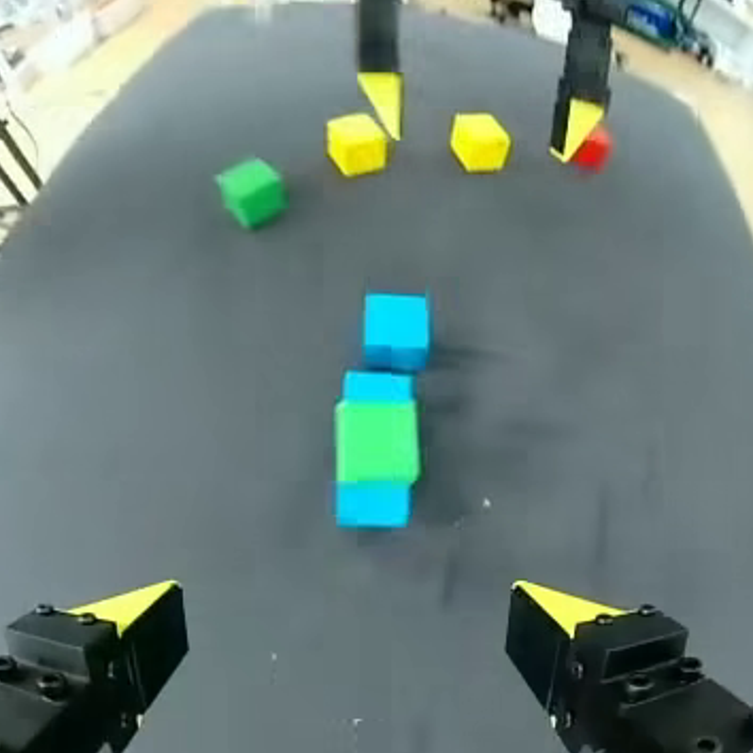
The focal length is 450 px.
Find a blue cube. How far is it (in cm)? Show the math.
Position in the image: (394, 318)
Edges: (364, 332), (428, 332)
Size in pixels = 428 − 364 = 64 px
Physical size ≈ 3.1 cm
Distance = focal length × physical size ÷ size in pixels = 450 × 3.1 ÷ 64 = 21.8 cm
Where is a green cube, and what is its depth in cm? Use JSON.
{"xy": [252, 186], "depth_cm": 23.8}
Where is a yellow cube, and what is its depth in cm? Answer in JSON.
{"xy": [356, 143], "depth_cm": 25.2}
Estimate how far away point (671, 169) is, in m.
0.31
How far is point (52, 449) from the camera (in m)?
0.22
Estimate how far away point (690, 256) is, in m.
0.28
